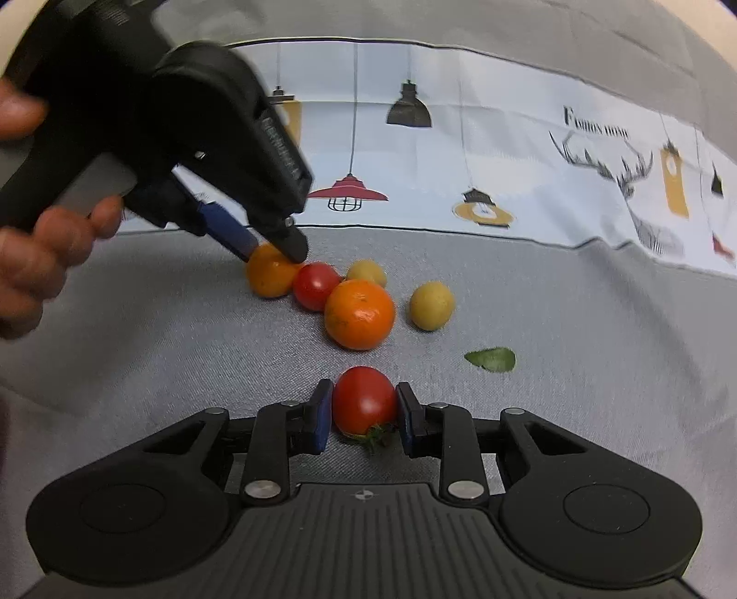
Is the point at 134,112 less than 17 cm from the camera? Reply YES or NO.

YES

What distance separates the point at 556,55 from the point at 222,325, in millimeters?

549 mm

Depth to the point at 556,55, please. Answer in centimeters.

34.3 cm

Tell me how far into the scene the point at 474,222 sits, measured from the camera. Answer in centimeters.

30.3 cm

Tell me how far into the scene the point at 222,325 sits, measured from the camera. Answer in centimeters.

20.6 cm

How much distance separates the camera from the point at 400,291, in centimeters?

23.2 cm

